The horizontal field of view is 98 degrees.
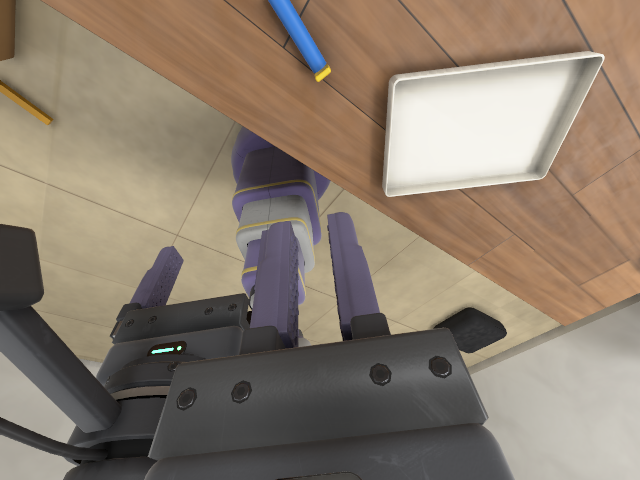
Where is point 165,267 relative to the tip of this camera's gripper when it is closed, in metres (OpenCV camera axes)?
(-0.106, 0.024, 0.069)

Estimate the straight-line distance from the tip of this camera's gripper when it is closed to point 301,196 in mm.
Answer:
743

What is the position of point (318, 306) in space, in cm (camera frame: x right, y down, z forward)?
(-1.1, 50.7, 213.4)

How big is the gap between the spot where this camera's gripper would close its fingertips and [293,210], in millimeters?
670

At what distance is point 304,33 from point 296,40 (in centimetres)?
1.3

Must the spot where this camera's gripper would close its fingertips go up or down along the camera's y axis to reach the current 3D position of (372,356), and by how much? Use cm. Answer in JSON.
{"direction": "down", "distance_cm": 3.1}

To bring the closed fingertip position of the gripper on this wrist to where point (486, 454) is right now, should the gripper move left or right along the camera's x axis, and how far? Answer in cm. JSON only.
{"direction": "right", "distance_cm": 3.3}

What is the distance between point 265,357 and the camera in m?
0.068

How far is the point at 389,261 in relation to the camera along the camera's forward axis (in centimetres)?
184.2

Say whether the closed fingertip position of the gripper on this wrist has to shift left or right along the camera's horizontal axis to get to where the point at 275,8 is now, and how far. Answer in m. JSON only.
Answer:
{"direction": "left", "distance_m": 0.051}

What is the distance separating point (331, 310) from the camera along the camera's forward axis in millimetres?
2181

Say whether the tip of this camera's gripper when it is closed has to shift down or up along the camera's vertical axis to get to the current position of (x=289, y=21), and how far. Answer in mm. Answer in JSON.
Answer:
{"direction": "up", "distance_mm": 270}

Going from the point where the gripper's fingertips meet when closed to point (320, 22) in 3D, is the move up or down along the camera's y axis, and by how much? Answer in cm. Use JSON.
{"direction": "up", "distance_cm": 28.4}

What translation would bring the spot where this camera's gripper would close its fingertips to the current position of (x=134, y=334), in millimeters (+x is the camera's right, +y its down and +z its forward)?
(-92, 53, 15)

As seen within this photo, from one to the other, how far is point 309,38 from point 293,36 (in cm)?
2.1

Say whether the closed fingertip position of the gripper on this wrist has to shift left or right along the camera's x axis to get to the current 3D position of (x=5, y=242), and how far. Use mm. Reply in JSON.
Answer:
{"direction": "left", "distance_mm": 83}

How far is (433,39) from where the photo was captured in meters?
0.392

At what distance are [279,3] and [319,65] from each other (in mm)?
81

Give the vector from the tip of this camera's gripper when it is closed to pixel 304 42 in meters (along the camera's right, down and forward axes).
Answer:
(-0.017, -0.255, 0.237)

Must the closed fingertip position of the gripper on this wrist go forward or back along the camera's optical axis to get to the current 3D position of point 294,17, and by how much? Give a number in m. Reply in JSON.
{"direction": "forward", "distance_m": 0.220}
